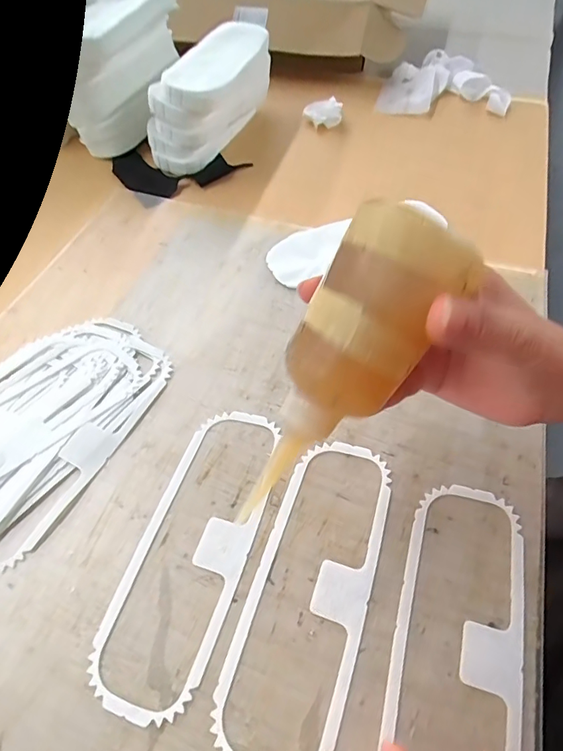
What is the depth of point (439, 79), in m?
0.626
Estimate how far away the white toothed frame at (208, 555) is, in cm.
29.9
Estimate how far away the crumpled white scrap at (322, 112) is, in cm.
59.3
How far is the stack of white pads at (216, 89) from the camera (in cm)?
54.6
